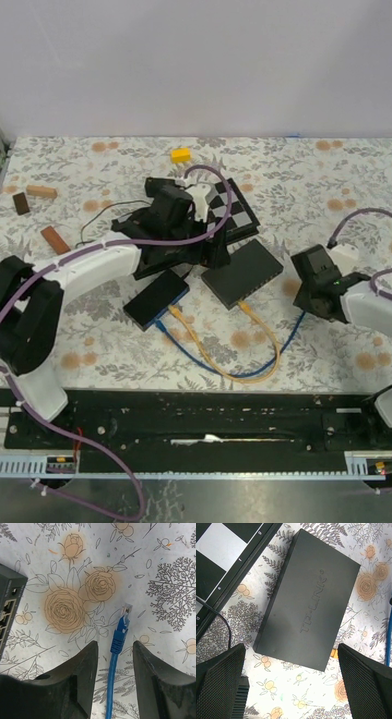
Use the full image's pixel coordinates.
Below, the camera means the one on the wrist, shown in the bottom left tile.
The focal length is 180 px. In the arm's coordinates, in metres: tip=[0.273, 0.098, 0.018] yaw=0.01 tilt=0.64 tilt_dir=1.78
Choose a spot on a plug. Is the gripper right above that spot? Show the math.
Plug: at (125, 613)
Spot straight below the gripper: (115, 644)
Error right in the picture ≈ 0.008 m
Error up in the picture ≈ 0.025 m
Picture right, in the arm's axes = (cos(yaw), sin(yaw)) = (cos(0.01), sin(0.01)) = (1.000, 0.010)
Picture up, in the arm's axes = (-sin(yaw), cos(yaw)) = (-0.010, 1.000)
Move = error right × picture right + error up × picture up = 0.008 × (1.000, 0.010) + 0.025 × (-0.010, 1.000) = (0.008, 0.025) m
Goal = tip + move = (0.273, 0.098) + (0.008, 0.025) = (0.281, 0.123) m
Length of the move = √(0.008² + 0.025²) = 0.026 m
Lined up (within 0.02 m)? 0.026 ≥ 0.02, so no
